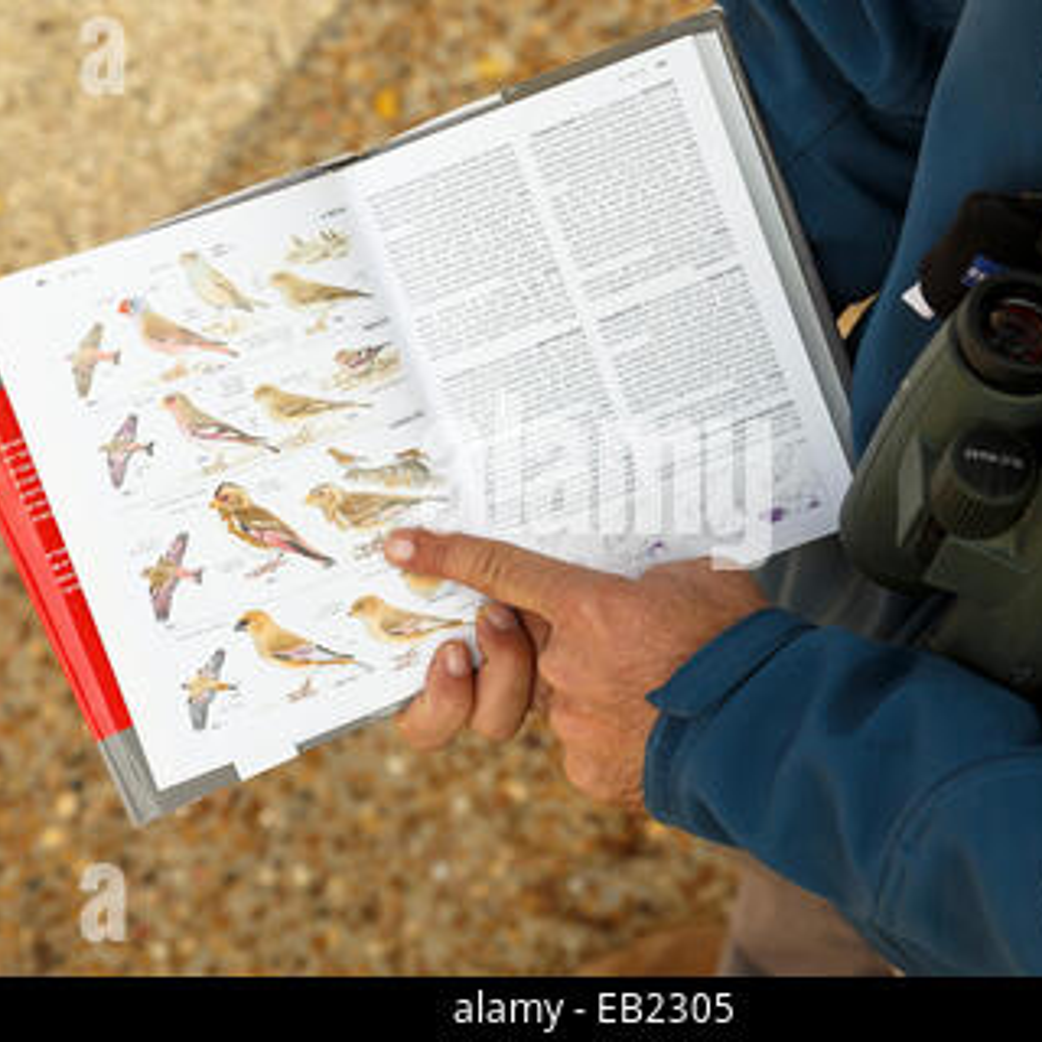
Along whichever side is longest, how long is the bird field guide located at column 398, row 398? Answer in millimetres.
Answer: about 340 millimetres
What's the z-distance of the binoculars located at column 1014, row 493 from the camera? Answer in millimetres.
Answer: about 440 millimetres
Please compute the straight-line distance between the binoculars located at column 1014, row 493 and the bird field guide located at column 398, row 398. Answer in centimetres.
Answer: about 25 centimetres
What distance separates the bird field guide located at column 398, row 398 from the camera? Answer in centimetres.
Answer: about 57 centimetres
